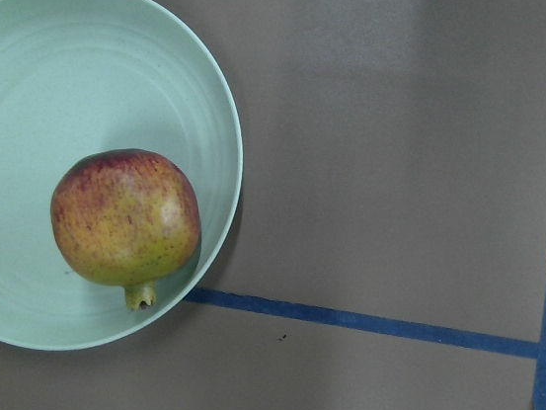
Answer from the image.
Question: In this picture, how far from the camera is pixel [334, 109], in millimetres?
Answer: 296 millimetres.

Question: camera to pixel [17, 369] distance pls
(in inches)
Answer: 12.0 inches.

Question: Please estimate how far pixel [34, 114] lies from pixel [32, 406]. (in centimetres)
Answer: 19.3 centimetres.

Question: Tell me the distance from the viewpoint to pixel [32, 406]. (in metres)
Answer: 0.301 metres.

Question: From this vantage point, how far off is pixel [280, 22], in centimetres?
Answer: 30.5 centimetres.

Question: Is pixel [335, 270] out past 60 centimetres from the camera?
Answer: No.

